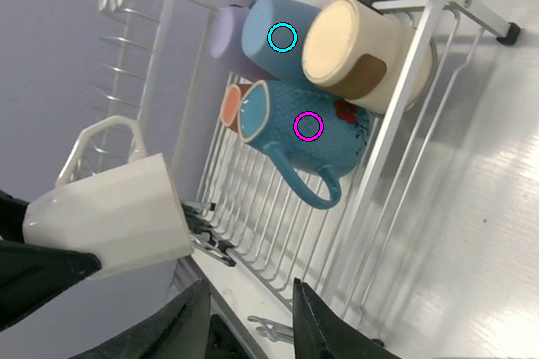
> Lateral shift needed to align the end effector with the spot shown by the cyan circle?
Estimate: 2 centimeters to the right.
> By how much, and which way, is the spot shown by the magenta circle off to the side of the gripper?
For the spot shown by the magenta circle: 4 centimeters to the right.
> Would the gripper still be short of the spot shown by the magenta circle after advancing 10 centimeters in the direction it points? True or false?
True
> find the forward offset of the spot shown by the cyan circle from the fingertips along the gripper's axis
Approximately 28 centimeters.
